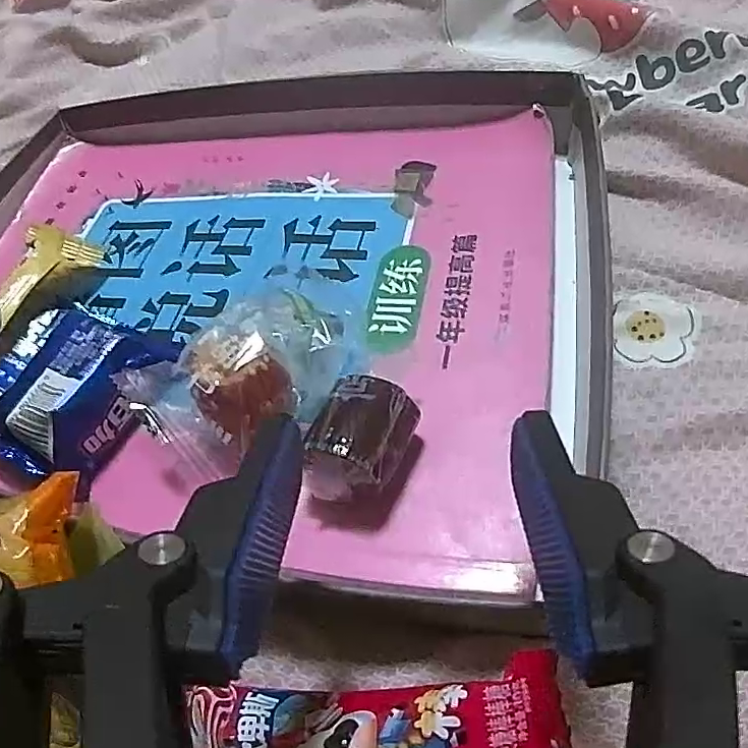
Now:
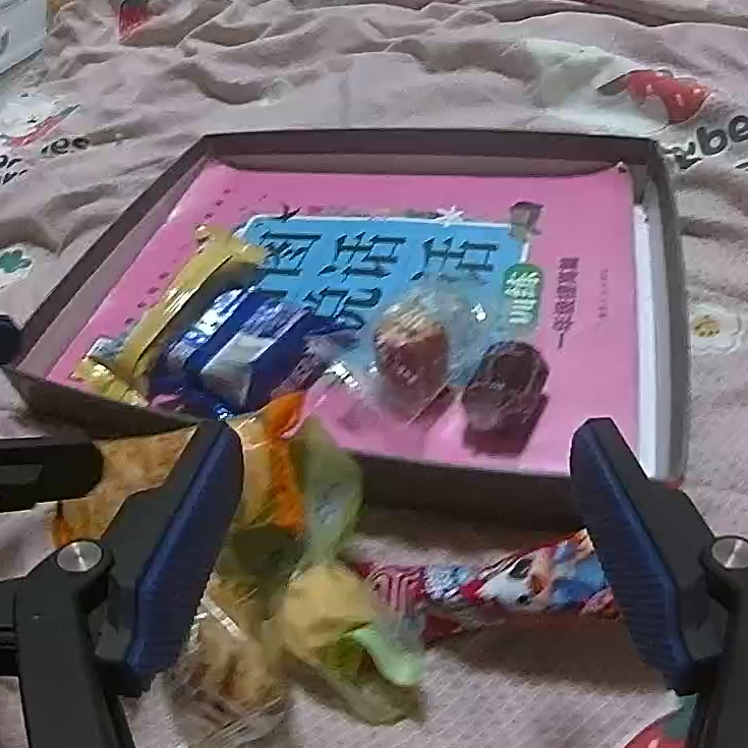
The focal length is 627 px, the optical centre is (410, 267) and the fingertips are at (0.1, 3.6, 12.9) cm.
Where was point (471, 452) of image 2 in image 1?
[316, 526]
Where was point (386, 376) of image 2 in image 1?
[206, 425]
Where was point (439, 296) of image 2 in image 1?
[268, 315]
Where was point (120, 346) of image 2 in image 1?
out of view
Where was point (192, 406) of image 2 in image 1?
[4, 465]
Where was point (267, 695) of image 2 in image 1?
out of view
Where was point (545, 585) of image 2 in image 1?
out of view
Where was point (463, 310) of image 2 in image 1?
[303, 331]
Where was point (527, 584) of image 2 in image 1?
out of view
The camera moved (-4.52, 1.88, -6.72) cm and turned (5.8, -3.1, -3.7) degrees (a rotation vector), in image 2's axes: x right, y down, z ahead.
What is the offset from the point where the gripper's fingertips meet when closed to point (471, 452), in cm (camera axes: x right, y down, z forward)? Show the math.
Same point in image 1: (316, 526)
Lens distortion: significant, but it mostly cancels in the depth
With the camera's turn undone = (316, 526) rotated by (-5.8, 3.1, 3.7) degrees = (328, 596)
Disparity in y = 596 - 452 = 144 px
Pixels from centre = 596 - 267 = 329 px
Depth = (focal length × move down - pixels from centre × move ahead) / disparity = (627 × 1.88 - 329 × (-6.72)) / 144 = (1178.76 - (-2210.88)) / 144 = 3389.64 / 144 = 23.5 cm
Right of the camera ≈ 2.4 cm
Down from the camera ≈ 7.2 cm
From the fingertips = (right, down, depth) - fingertips = (2.4, 7.2, 23.5) - (0.1, 3.6, 12.9) = (2.3, 3.6, 10.6) cm
Would closing now pinch that exact spot? no
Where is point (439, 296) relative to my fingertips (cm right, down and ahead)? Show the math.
Same point in image 1: (268, 315)
Lens distortion: small
With the camera's turn undone = (268, 315) rotated by (-5.8, 3.1, 3.7) degrees = (297, 370)
Disparity in x = 297 - 439 = -142 px
Pixels from centre = 297 - 410 = -113 px
Depth = (focal length × move right - pixels from centre × move ahead) / disparity = (627 × (-4.52) - (-113) × (-6.72)) / (-142) = (-2834.04 - 759.36) / (-142) = -3593.4 / (-142) = 25.3 cm
Right of the camera = (x - centre x) × depth / focal length = (439 - 410) × 25.3 / 627 = 1.2 cm
Down from the camera = (y - centre y) × depth / focal length = (296 - 267) × 25.3 / 627 = 1.2 cm
From the fingertips = (right, down, depth) - fingertips = (1.2, 1.2, 25.3) - (0.1, 3.6, 12.9) = (1.1, -2.4, 12.4) cm
Would closing now pinch that exact spot? no
